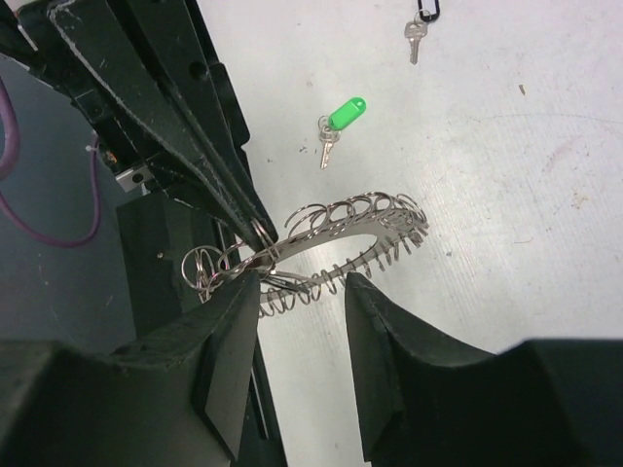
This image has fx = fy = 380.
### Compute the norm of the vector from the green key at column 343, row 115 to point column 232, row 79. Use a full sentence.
Measured in 3D, the distance from the green key at column 343, row 115 to point column 232, row 79 is 0.166m.

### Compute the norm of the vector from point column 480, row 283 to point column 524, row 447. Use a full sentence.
Measured in 3D, the distance from point column 480, row 283 to point column 524, row 447 is 0.368m.

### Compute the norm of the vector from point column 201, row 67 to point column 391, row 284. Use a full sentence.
Measured in 3D, the distance from point column 201, row 67 to point column 391, row 284 is 0.293m.

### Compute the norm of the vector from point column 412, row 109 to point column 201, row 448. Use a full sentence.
Measured in 3D, the distance from point column 412, row 109 to point column 201, row 448 is 0.412m.

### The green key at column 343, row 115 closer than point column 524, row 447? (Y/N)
N

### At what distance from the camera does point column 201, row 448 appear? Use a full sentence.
Point column 201, row 448 has a depth from the camera of 0.073m.

